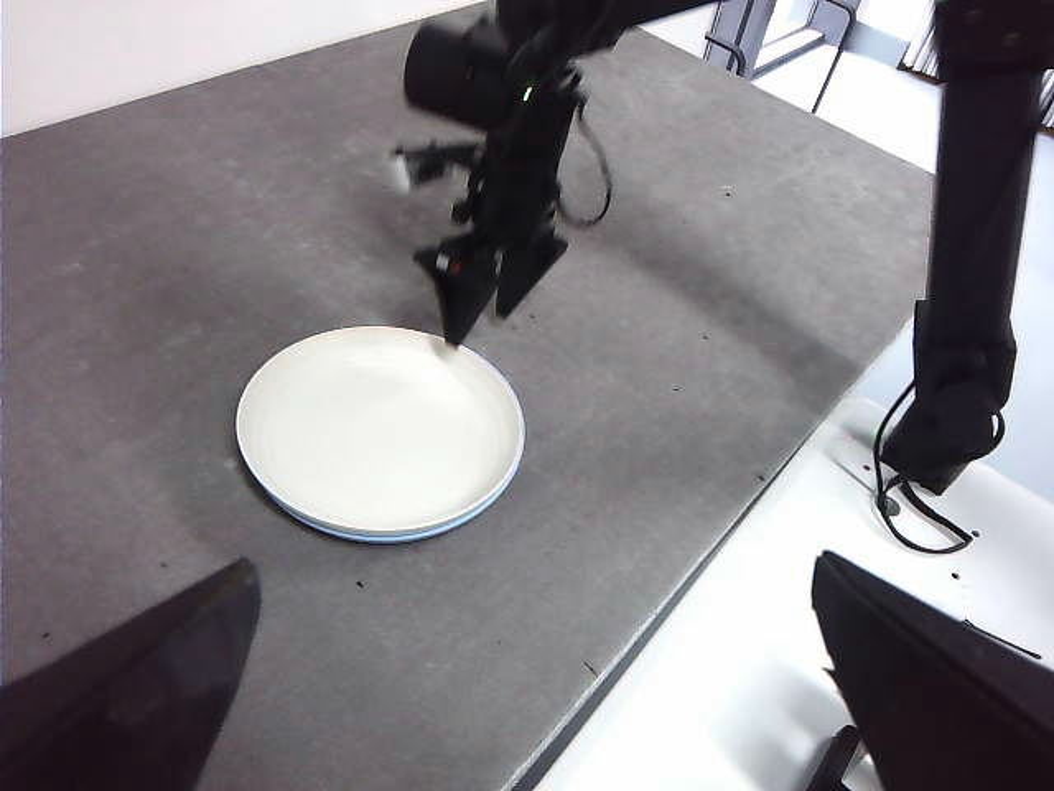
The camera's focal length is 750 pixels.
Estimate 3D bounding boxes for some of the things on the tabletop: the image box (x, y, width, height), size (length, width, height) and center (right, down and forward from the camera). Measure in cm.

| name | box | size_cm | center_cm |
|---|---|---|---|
| white plate | [236, 326, 289, 216] | [19.9, 19.1, 2.2] | [-10.6, 2.4, 57.3] |

